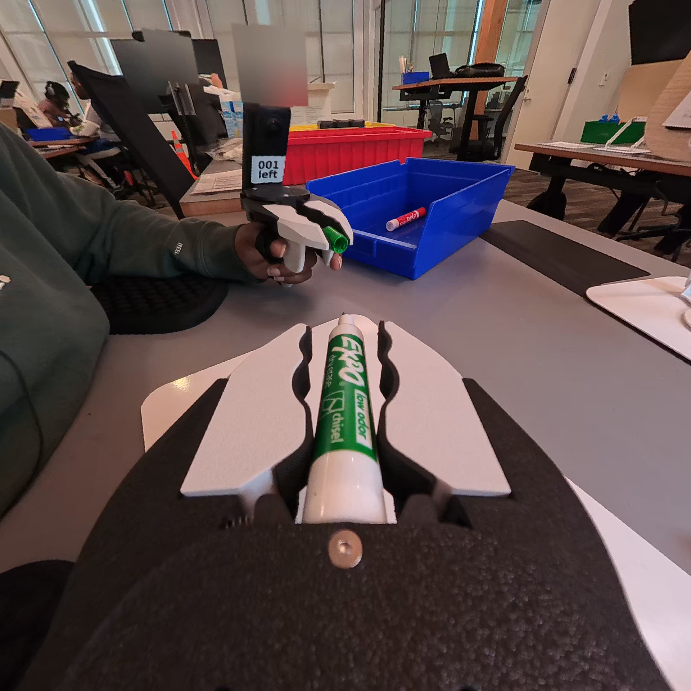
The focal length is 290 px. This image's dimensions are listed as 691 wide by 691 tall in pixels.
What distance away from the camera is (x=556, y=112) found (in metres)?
4.027

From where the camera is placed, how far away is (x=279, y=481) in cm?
6.8

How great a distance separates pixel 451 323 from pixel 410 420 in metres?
0.266

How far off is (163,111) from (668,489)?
6598 mm

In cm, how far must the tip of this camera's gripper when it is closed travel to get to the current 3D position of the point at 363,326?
17.8

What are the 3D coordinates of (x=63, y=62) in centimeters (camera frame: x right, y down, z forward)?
(-428.4, -430.6, 440.5)

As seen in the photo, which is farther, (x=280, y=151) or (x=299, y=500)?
(x=280, y=151)

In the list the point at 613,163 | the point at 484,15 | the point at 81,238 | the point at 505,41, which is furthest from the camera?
the point at 505,41

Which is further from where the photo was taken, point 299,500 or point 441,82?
point 441,82

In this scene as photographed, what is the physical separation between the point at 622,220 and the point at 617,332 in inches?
94.06

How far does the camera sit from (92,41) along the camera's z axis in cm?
444.2

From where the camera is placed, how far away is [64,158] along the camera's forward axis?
3.231m

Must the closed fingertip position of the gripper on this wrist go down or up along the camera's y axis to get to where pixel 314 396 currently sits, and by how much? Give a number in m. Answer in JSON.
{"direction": "down", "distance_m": 0.052}

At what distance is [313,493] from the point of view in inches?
2.47

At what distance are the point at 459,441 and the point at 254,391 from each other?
59mm

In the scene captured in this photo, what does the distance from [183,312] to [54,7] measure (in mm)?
7324

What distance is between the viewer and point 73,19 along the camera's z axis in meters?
4.272

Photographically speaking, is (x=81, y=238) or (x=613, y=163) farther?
(x=613, y=163)

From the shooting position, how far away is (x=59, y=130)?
123.00 inches

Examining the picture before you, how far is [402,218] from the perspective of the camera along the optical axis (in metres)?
0.551

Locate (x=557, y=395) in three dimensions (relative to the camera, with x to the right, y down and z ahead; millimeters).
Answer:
(176, 41, 240)

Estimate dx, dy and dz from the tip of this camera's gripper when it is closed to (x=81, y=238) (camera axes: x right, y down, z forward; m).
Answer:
(-0.310, -0.117, 0.197)

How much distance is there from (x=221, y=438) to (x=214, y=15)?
779.3cm

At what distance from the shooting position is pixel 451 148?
3.276 meters

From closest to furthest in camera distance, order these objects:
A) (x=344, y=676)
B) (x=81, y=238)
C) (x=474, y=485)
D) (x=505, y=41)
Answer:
(x=344, y=676), (x=474, y=485), (x=81, y=238), (x=505, y=41)

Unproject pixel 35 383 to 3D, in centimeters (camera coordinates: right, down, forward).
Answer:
(-23.0, 2.8, 21.5)

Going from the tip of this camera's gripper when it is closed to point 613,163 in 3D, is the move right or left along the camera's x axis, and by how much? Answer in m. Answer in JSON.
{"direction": "right", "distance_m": 1.265}
